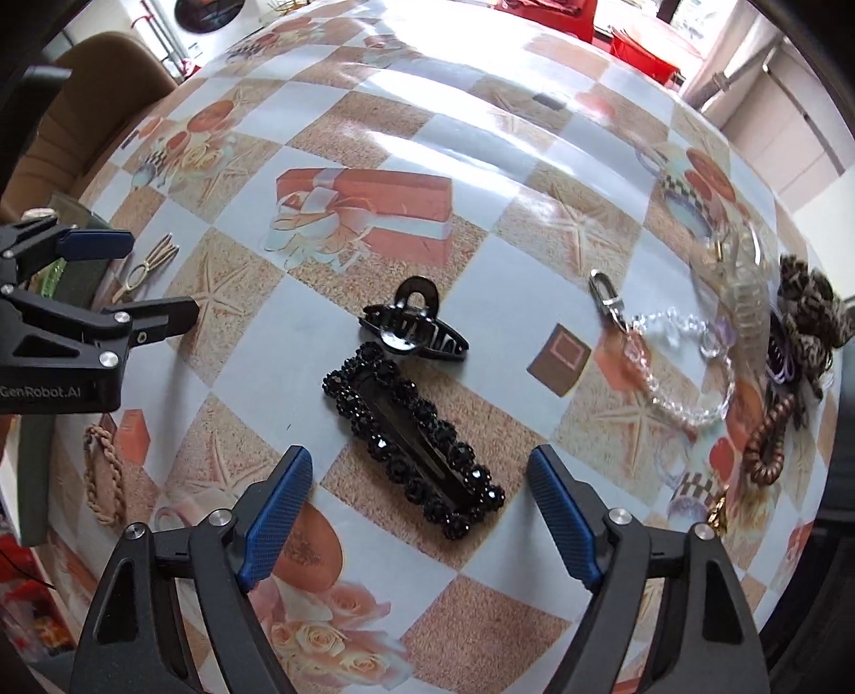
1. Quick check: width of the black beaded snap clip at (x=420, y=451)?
roughly 1.0 in
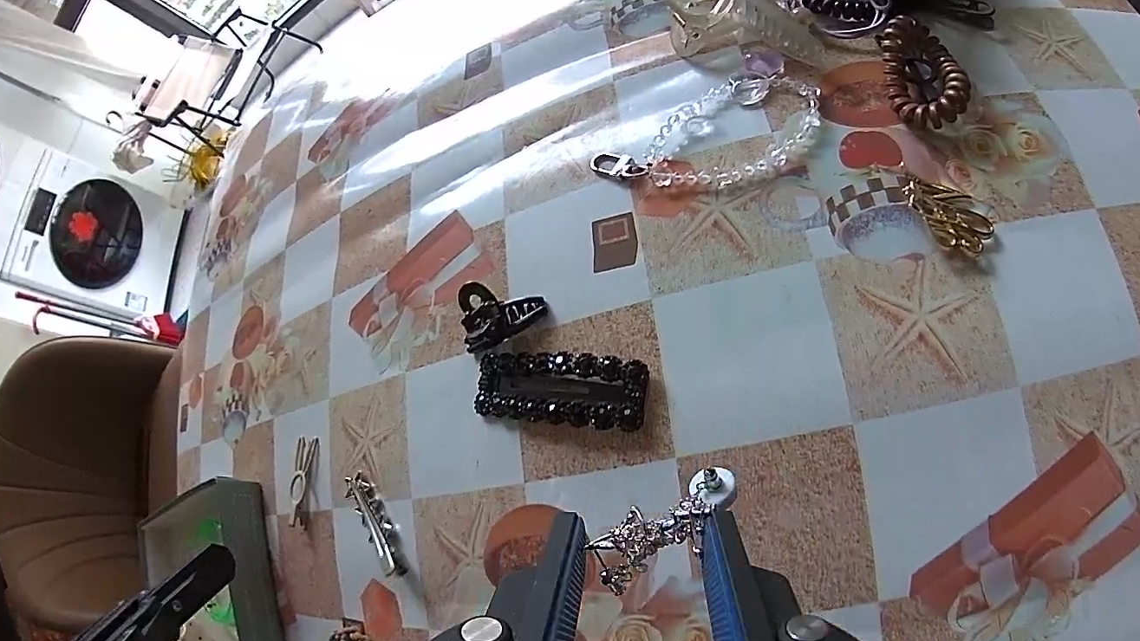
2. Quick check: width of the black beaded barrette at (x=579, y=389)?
roughly 1.1 in
